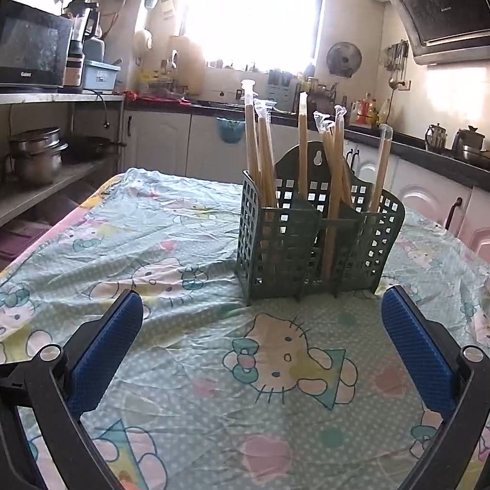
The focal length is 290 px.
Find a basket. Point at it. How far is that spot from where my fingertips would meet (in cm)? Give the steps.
Where the fingertips would meet: pixel (257, 290), depth ≈ 13.1 cm
Basket: pixel (281, 242), depth ≈ 28.1 cm
Forward = object depth - fingertip depth = 28.1 - 13.1 = 15.0 cm
Right of the fingertips ≈ 2.3 cm
Down from the fingertips ≈ -0.7 cm
Total distance = √(forward² + right² + down²) = √(15.0² + 2.3² + (-0.7)²) = 15.2 cm
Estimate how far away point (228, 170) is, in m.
1.761
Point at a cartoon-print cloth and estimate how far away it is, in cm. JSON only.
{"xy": [286, 401], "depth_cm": 18.3}
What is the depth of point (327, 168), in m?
0.341
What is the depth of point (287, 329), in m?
0.263
